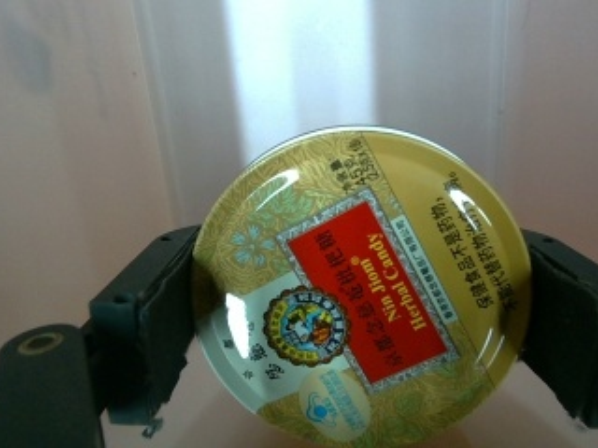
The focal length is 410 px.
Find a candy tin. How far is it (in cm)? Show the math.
Pixel: (361, 256)
Opposite edges: (199, 286), (529, 286)
Size in the image = 529 - 199 = 330 px
True size ~ 6.0 cm
Distance = focal length * true size / size in the image = 410 * 6.0 / 330 = 7.5 cm
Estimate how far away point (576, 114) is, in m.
0.165
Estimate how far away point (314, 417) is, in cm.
7.7
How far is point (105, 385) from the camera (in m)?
0.065
